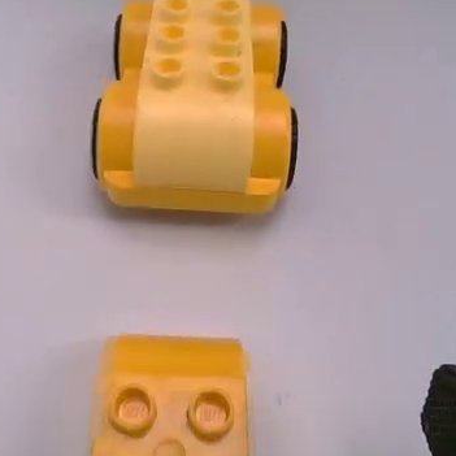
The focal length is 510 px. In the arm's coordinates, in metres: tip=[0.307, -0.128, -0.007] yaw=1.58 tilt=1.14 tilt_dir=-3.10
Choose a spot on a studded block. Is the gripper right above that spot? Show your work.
Studded block: at (169, 448)
Spot straight below the gripper: (185, 412)
Error right in the picture ≈ -0.003 m
Error up in the picture ≈ -0.007 m
Picture right, in the arm's axes = (cos(yaw), sin(yaw)) = (cos(1.58), sin(1.58)) = (-0.009, 1.000)
Picture up, in the arm's axes = (-sin(yaw), cos(yaw)) = (-1.000, -0.009)
Move = error right * picture right + error up * picture up = -0.003 * (-0.009, 1.000) + (-0.007) * (-1.000, -0.009) = (0.007, -0.003) m
Goal = tip + move = (0.307, -0.128) + (0.007, -0.003) = (0.314, -0.131) m
Length of the move = sqrt(0.007^2 + (-0.003)^2) = 0.008 m
Lined up (within 0.02 m)? 0.008 < 0.02, so yes
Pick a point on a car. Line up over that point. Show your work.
Car: at (195, 96)
Spot straight below the gripper: (185, 412)
Error right in the picture ≈ 0.005 m
Error up in the picture ≈ 0.078 m
Picture right, in the arm's axes = (cos(yaw), sin(yaw)) = (cos(1.58), sin(1.58)) = (-0.009, 1.000)
Picture up, in the arm's axes = (-sin(yaw), cos(yaw)) = (-1.000, -0.009)
Move = error right * picture right + error up * picture up = 0.005 * (-0.009, 1.000) + 0.078 * (-1.000, -0.009) = (-0.078, 0.004) m
Goal = tip + move = (0.307, -0.128) + (-0.078, 0.004) = (0.229, -0.124) m
Length of the move = sqrt((-0.078)^2 + 0.004^2) = 0.078 m
Lined up to begin with (within 0.02 m)? 0.078 >= 0.02, so no
